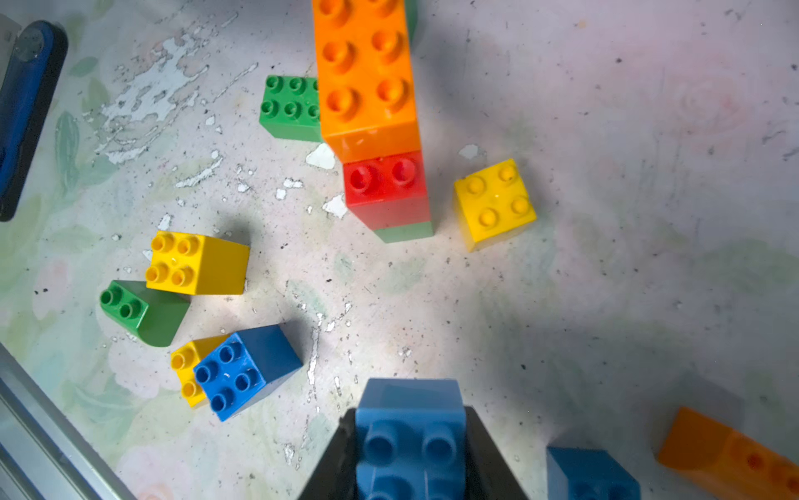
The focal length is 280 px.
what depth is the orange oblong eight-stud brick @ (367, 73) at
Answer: 90 millimetres
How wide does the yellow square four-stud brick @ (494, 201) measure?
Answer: 35 millimetres
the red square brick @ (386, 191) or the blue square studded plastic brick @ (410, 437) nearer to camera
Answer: the blue square studded plastic brick
